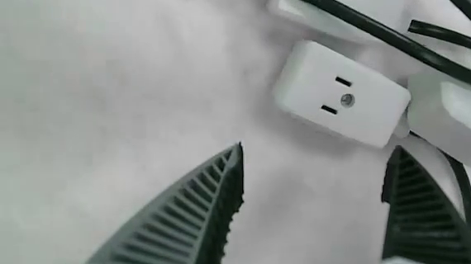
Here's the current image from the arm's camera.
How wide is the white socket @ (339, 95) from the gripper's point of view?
Approximately 2.9 centimetres.
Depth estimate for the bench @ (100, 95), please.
Roughly 15.7 centimetres from the viewpoint.
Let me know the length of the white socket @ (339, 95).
That's around 5.2 centimetres.
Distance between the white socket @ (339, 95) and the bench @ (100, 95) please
~9.9 centimetres
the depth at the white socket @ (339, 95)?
15.0 centimetres, roughly.
